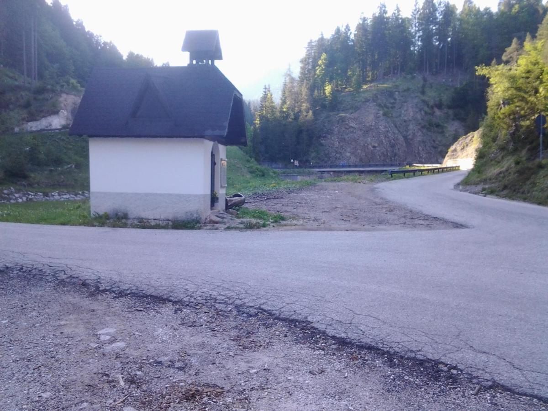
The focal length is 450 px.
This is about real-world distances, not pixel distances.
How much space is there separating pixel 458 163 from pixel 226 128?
203 feet

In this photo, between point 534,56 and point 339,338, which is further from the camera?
point 534,56

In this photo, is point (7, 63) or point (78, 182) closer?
point (78, 182)

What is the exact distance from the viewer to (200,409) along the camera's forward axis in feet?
13.2

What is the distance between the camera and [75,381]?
4586 millimetres

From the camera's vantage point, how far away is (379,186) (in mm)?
37594

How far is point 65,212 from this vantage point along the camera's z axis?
65.9 feet

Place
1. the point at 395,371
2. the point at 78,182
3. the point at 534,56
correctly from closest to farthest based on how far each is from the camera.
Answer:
1. the point at 395,371
2. the point at 534,56
3. the point at 78,182

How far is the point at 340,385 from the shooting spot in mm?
4449

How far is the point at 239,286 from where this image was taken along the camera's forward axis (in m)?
7.70

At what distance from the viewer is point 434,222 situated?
17266 millimetres

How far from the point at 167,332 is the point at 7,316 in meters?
2.57

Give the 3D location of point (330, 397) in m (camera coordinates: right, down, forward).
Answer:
(0.53, 1.79, 4.23)

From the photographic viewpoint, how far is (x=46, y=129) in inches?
2188

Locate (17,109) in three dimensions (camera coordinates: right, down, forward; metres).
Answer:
(-31.46, -11.77, 55.47)

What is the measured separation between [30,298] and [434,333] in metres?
6.17

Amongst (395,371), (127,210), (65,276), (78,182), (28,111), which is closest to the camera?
(395,371)

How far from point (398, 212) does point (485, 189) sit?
12410 mm

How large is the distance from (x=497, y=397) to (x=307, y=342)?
209cm

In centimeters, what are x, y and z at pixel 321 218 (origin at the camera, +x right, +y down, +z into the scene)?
(201, 53, 1906)

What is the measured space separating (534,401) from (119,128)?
1616 centimetres

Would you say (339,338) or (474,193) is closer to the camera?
(339,338)

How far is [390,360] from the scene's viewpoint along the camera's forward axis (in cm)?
497
